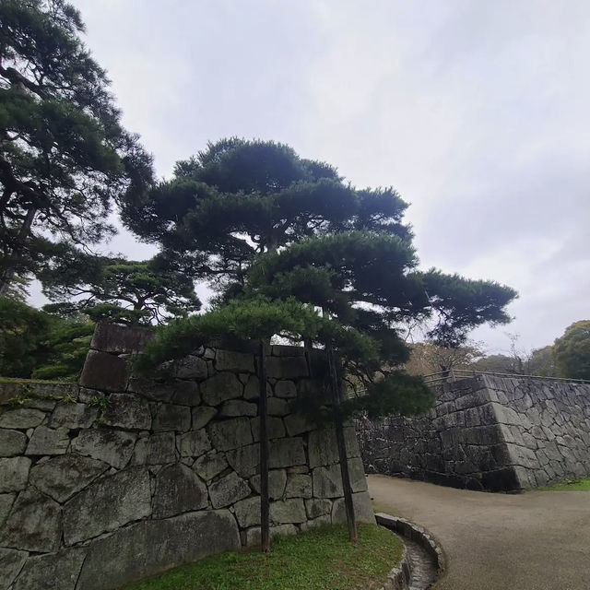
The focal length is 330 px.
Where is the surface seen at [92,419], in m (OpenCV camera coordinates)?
(-2.14, 1.32, 3.45)

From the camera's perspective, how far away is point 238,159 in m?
6.43

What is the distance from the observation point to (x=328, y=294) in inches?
170

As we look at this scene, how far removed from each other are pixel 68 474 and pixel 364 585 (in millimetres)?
2973

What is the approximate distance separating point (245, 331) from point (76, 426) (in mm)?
2067

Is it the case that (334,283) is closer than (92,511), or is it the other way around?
(92,511)

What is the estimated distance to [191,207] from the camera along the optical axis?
6.29m

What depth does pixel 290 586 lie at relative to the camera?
283 centimetres

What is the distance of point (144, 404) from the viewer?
3.79 metres

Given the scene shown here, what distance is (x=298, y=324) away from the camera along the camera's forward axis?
3.09 m

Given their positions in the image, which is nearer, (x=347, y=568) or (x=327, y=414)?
(x=347, y=568)

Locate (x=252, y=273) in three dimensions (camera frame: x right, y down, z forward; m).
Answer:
(-0.61, -0.31, 4.63)

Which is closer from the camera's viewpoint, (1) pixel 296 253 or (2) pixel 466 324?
(1) pixel 296 253

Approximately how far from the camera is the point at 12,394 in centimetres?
315

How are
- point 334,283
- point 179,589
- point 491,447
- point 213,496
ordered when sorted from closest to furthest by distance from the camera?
point 179,589, point 213,496, point 334,283, point 491,447

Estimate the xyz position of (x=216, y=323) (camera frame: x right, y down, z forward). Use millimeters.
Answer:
(-749, 267, 3090)

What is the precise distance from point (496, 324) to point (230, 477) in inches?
175

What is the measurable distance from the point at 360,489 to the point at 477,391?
470 cm

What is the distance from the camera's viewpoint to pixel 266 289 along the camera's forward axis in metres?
4.11

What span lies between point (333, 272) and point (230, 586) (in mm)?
3356

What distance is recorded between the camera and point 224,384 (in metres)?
4.50

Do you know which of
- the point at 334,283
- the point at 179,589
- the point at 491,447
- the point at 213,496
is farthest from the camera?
the point at 491,447

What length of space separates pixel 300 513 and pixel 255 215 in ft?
15.1
